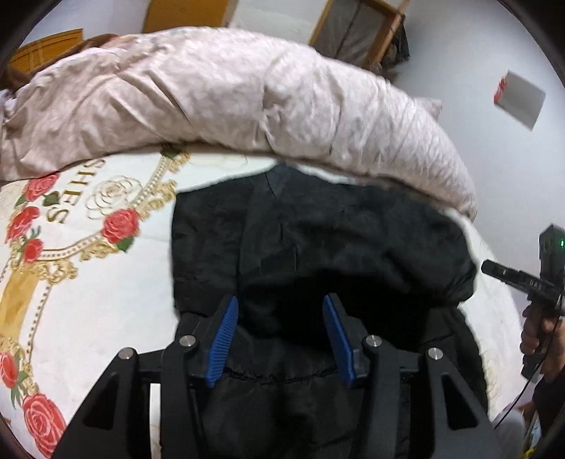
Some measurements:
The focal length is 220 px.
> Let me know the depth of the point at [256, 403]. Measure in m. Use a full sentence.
The camera sees the point at [256, 403] at a depth of 0.13 metres.
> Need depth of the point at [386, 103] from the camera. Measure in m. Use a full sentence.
The z-distance from the camera to the point at [386, 103] is 0.41 metres.
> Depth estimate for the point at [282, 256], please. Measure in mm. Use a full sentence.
The point at [282, 256] sits 176 millimetres from the camera.
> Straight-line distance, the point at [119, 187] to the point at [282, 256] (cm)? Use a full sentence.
Measured point to point, the point at [119, 187] and the point at [282, 256] are 30 centimetres apart.
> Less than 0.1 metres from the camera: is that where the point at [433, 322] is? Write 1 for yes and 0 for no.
0
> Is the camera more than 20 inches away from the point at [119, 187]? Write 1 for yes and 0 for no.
0
